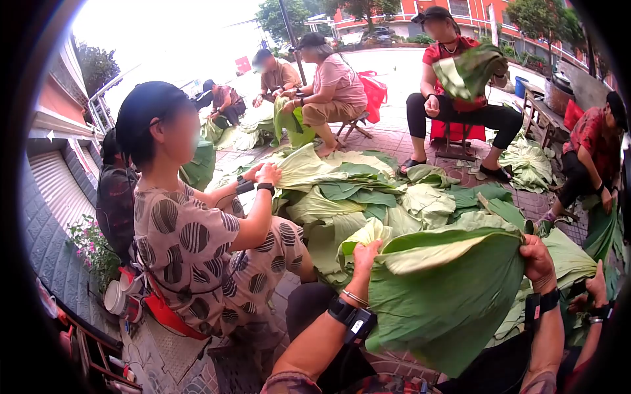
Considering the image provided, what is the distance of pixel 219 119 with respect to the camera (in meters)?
2.197

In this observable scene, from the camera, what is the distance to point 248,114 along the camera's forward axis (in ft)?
5.642

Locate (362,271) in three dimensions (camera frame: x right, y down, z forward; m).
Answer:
(0.058, 0.133, 0.337)

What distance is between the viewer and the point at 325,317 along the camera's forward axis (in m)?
0.307

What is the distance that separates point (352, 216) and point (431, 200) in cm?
39.2

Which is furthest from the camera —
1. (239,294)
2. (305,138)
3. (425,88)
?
(305,138)

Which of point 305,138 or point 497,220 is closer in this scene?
point 497,220

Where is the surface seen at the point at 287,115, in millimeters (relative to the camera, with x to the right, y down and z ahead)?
(-304, -576, 1352)

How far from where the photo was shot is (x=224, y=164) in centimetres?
182.4

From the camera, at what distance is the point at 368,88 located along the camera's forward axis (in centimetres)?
137.8

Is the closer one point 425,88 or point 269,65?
point 425,88

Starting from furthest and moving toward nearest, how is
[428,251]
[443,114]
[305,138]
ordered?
[305,138] → [443,114] → [428,251]

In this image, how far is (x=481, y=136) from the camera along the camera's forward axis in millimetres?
1108

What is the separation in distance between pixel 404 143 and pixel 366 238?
1233 mm

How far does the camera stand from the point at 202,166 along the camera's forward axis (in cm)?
113.9

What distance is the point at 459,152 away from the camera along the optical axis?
1.206 meters

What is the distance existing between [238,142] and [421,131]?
1.895 metres

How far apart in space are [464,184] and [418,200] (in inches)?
16.24

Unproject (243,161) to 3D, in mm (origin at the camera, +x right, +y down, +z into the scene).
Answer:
(-825, -332, 1780)

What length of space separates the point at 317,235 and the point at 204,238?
0.460 m

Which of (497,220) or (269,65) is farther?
(269,65)

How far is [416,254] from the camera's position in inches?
9.11

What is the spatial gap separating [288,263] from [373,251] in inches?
13.54
